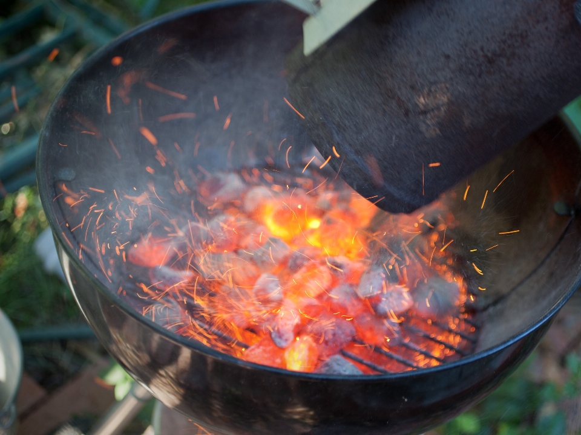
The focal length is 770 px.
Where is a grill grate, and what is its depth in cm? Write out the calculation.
Pixel: (394, 353)
Edges: (191, 319), (474, 344)
Size in the image = √((474 - 191)² + (344 - 319)²) = 284 px
Physical size ≈ 31.0 cm
Depth = focal length × physical size / size in the image = 770 × 31.0 / 284 = 84.0 cm
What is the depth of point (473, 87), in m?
0.666
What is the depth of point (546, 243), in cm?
83.6
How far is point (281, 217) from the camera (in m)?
0.940
